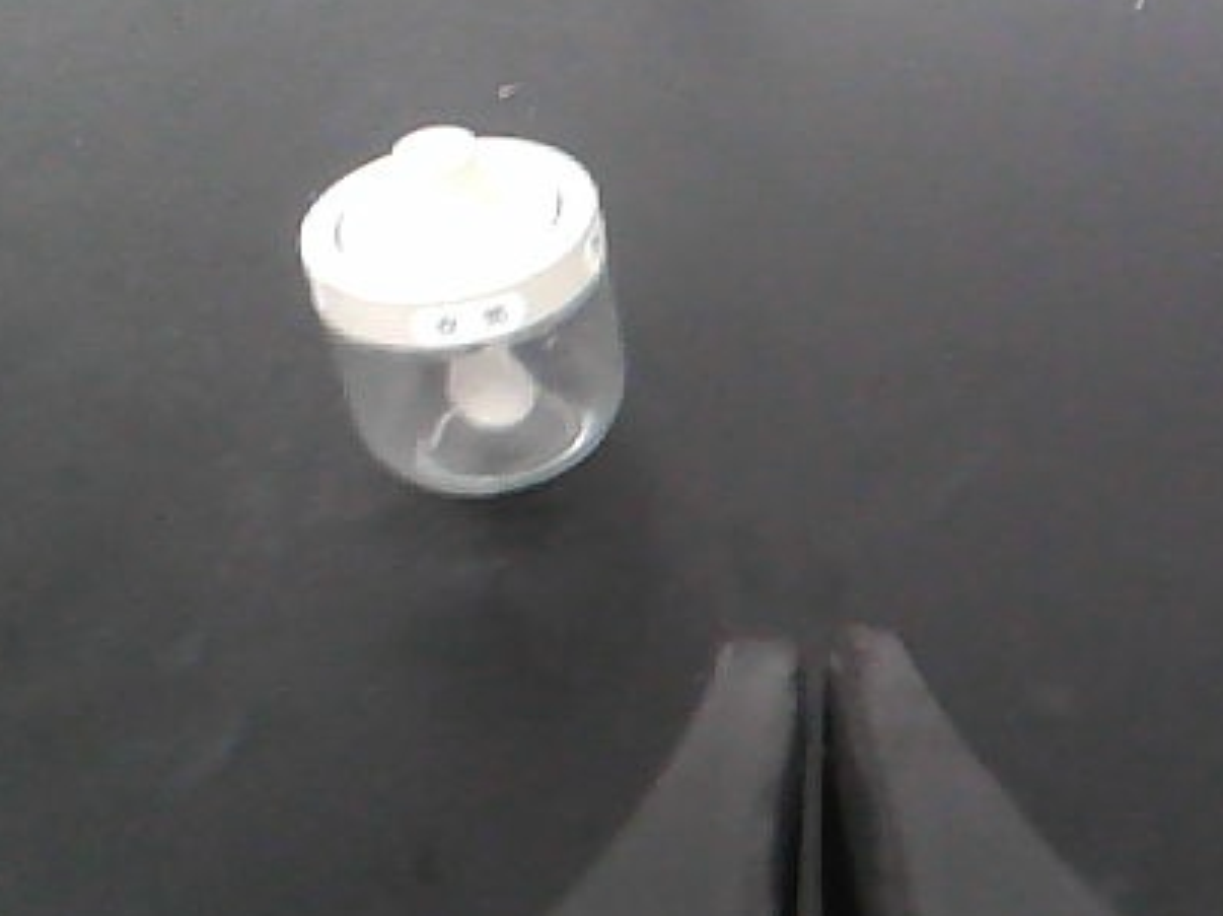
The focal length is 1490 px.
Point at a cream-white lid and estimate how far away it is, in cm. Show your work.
Pixel: (451, 241)
Opposite edges: (302, 264), (599, 209)
Apparent size = sqrt((599 - 302)^2 + (264 - 209)^2) = 302 px
Physical size: about 7.9 cm
Distance from the camera = focal length * physical size / apparent size = 1490 * 7.9 / 302 = 39.0 cm
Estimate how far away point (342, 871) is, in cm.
34.8
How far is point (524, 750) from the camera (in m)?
0.373
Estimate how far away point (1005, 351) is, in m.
0.487
